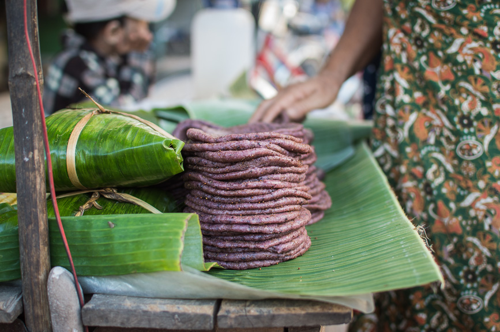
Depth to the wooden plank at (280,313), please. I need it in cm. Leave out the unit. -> 60.3
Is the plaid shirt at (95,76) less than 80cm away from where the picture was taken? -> no
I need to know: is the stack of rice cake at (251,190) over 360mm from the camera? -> yes
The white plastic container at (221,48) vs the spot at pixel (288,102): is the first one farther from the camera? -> yes
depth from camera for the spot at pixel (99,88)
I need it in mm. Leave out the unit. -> 1526
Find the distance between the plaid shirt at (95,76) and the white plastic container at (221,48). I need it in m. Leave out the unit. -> 0.573
